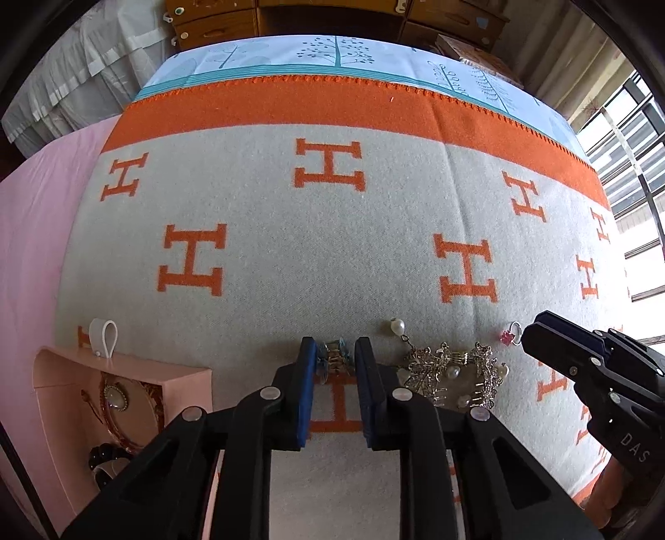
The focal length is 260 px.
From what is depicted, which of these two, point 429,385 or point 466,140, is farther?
point 466,140

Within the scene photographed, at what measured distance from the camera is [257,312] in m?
0.134

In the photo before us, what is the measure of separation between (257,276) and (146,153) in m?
0.156

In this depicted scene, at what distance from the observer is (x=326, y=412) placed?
0.125 m

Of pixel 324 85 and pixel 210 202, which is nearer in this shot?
pixel 210 202

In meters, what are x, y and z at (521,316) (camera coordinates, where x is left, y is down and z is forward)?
(-0.135, 0.025, 0.144)

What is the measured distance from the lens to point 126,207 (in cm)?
14.2

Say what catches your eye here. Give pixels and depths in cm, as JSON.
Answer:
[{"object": "pearl-studded hair comb", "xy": [451, 374], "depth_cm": 12.8}, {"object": "small blue-and-gold hair clip", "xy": [333, 360], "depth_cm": 13.0}, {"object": "pink jewelry box", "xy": [125, 374], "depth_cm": 7.6}, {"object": "H-patterned blanket", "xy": [333, 249], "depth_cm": 14.4}]

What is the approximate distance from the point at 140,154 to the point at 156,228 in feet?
0.284

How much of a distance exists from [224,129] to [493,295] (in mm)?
229

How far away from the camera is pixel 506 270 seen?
0.150 metres

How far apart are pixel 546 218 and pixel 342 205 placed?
190mm

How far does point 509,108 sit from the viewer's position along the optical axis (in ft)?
0.671

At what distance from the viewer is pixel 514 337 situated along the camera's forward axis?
13.1 centimetres

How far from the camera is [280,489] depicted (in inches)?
4.38

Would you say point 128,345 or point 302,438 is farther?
point 128,345

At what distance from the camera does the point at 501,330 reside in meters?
0.141

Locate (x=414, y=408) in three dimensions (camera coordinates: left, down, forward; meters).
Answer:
(-0.026, 0.040, 0.070)
